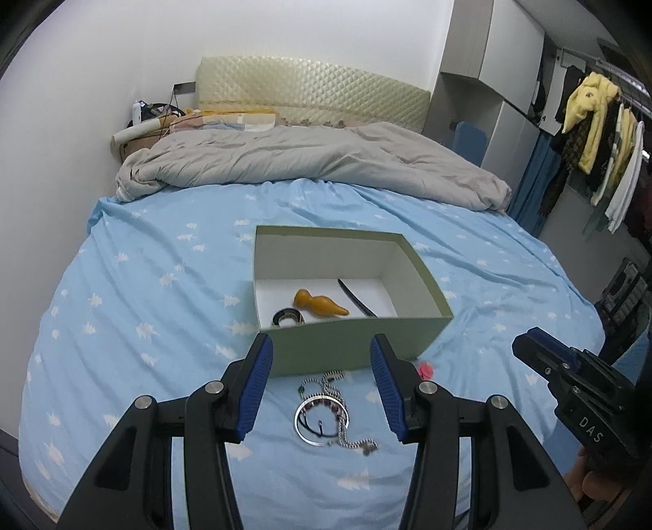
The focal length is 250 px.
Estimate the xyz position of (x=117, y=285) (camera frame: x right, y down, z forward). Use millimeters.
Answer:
(-366, 22, 344)

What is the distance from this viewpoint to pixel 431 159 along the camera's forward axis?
104.0cm

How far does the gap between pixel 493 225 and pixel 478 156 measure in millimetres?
1161

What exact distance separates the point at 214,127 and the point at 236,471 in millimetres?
1476

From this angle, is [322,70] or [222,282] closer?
[222,282]

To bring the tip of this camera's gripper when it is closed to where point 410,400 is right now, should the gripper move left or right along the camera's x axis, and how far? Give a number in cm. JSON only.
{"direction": "right", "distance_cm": 3.1}

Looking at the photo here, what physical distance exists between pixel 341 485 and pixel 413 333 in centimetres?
20.5

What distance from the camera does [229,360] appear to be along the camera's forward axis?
0.30m

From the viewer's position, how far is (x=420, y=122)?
1.69 m

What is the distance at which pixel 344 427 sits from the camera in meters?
0.26

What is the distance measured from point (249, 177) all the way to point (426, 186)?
0.62 metres

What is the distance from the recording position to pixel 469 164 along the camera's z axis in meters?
1.05

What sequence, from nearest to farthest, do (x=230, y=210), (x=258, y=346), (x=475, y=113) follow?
1. (x=258, y=346)
2. (x=230, y=210)
3. (x=475, y=113)

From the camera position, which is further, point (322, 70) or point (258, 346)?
point (322, 70)

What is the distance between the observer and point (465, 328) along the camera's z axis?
0.41m

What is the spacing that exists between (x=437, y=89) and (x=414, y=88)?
0.24 meters

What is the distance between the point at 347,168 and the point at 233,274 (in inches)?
21.19

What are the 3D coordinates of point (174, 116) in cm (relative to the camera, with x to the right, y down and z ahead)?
(-90.2, -97.4, 113.4)

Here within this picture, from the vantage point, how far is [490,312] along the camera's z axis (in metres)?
0.46

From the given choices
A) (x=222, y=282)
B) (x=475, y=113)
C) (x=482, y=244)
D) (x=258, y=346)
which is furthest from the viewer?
(x=475, y=113)

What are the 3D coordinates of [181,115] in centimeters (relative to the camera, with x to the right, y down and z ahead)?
(-91.8, -104.2, 123.1)

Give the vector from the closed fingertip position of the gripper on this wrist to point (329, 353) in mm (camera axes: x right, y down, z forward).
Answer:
(11, 57, 152)

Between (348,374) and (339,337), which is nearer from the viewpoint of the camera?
(339,337)

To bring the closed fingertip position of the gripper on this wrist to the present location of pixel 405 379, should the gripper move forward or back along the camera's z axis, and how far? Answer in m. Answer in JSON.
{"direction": "back", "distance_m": 0.047}

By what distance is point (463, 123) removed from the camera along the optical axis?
134.8 centimetres

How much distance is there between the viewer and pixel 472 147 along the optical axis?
1476 mm

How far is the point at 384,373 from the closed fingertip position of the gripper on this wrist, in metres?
0.04
